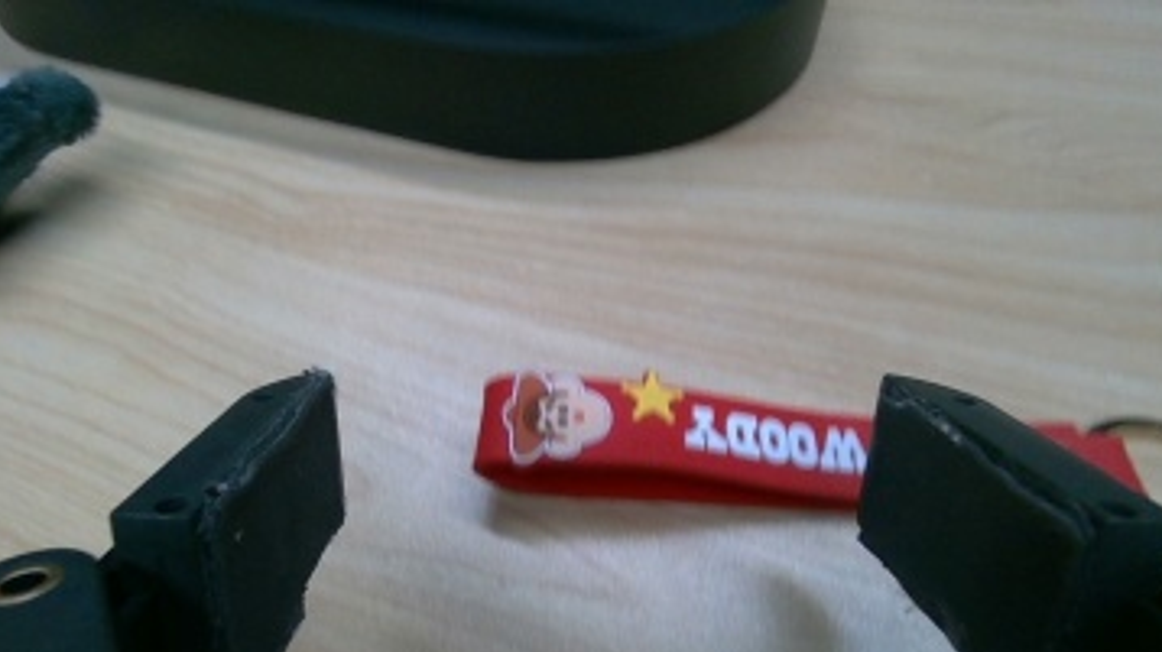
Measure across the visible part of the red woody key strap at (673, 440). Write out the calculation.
Actual size ~ 2.0 cm
Endpoints: (670, 497), (676, 386)
Size in the image = sqrt((676 - 670)**2 + (497 - 386)**2) = 111 px
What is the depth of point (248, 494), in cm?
7.0
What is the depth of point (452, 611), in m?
0.112
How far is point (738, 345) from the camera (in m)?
0.142
